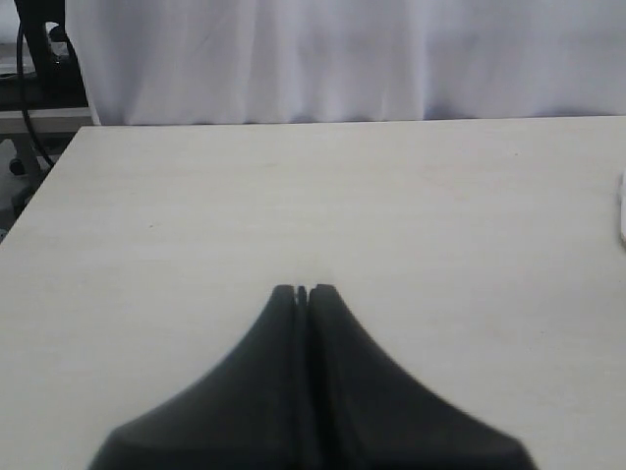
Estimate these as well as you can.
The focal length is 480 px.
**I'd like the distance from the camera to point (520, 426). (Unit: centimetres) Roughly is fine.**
Approx. 31 cm

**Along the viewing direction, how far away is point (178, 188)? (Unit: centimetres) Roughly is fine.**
Approx. 53 cm

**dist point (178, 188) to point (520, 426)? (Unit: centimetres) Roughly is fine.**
Approx. 39 cm

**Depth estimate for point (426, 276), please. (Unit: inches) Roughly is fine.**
Approx. 16 in

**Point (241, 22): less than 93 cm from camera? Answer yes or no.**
Yes

